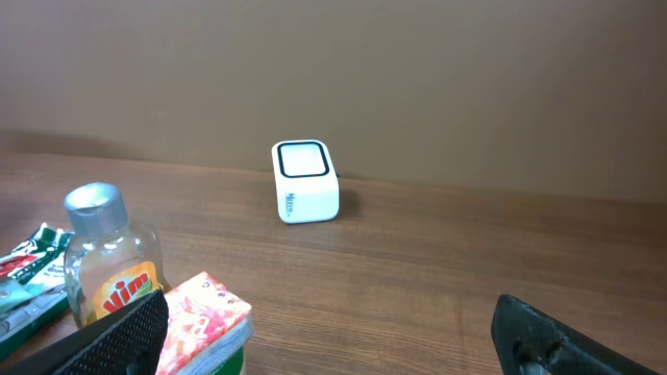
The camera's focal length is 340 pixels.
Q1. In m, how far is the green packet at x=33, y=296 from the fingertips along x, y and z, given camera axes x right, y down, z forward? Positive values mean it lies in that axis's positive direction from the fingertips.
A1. (-0.288, 0.072, 0.231)

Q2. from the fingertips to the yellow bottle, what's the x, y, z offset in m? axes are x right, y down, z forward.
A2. (-0.140, 0.023, 0.124)

